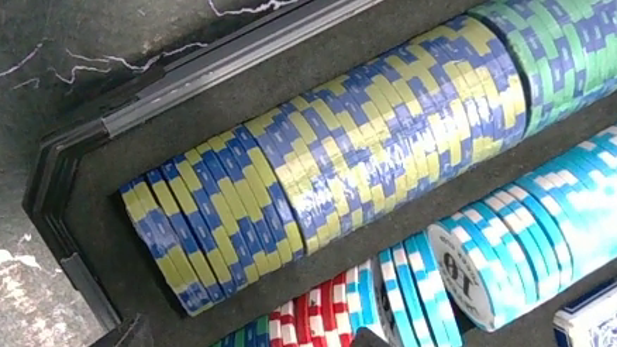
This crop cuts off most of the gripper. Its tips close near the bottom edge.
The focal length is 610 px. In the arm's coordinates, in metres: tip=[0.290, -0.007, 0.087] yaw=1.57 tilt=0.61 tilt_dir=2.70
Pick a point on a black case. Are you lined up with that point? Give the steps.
Black case: at (192, 98)
Spot straight below the gripper: (223, 305)
Error right in the image ≈ -0.007 m
Error up in the image ≈ 0.056 m
Image right, in the arm's axes = (cos(yaw), sin(yaw)) = (cos(1.57), sin(1.57)) = (0.001, 1.000)
Image up, in the arm's axes = (-sin(yaw), cos(yaw)) = (-1.000, 0.001)
Move = error right · image right + error up · image up = -0.007 · (0.001, 1.000) + 0.056 · (-1.000, 0.001) = (-0.056, -0.007) m
New position = tip + move = (0.290, -0.007) + (-0.056, -0.007) = (0.234, -0.014) m
Length of the move = √((-0.056)² + (-0.007)²) = 0.056 m
Lined up (within 0.02 m)? 0.056 ≥ 0.02, so no
